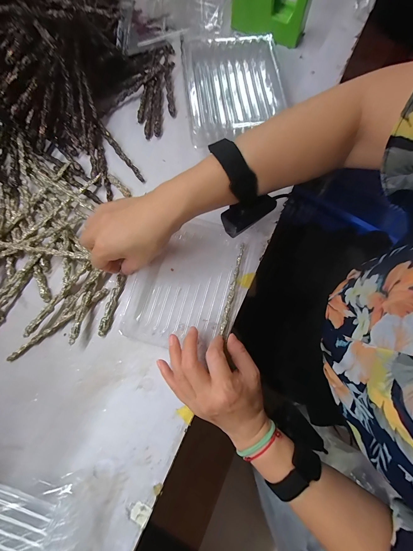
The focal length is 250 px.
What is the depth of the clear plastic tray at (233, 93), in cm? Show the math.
Edge pixels: (207, 38), (207, 150)
Physical size: about 18.2 cm
Apparent size = 150 - 38 = 112 px
Distance from the camera = focal length * physical size / apparent size = 250 * 18.2 / 112 = 40.6 cm
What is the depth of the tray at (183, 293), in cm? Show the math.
Edge pixels: (204, 220), (166, 348)
Physical size: about 18.8 cm
Apparent size = sqrt((204 - 166)^2 + (348 - 220)^2) = 134 px
Distance from the camera = focal length * physical size / apparent size = 250 * 18.8 / 134 = 35.1 cm
